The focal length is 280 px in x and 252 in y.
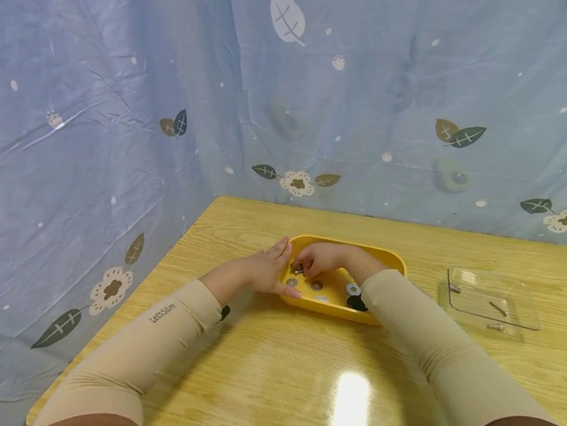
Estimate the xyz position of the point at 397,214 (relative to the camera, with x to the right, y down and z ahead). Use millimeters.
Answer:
(292, 4, 682)

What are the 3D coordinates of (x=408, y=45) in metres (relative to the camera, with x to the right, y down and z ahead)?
(0.202, -0.299, 0.429)

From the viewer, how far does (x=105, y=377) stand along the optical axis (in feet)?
1.022

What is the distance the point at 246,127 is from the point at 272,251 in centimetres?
31.7

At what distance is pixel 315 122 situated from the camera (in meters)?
0.577

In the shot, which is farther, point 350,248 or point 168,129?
point 168,129

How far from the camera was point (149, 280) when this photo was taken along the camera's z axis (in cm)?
59.8

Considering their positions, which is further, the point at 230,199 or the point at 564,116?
the point at 230,199

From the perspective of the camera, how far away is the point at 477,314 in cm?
48.2

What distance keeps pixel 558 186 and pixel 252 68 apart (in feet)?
2.177

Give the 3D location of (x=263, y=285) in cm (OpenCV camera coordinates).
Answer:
(-3.2, 13.0, 44.8)

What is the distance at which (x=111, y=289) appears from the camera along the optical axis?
51.5 cm

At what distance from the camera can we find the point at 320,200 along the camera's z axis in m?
0.727

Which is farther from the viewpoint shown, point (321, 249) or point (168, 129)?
point (168, 129)

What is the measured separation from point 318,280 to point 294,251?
0.082m

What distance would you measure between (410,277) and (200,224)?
52.4 cm

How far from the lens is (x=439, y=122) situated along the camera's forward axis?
1.625 ft

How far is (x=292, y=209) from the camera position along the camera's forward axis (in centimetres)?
77.2

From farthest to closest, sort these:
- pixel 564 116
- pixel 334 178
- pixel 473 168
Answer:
pixel 334 178
pixel 473 168
pixel 564 116

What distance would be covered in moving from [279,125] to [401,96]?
0.255 metres

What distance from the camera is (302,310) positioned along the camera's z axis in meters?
0.526

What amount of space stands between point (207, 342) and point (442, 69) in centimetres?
64.5

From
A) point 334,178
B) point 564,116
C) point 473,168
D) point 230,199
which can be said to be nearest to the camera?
point 564,116
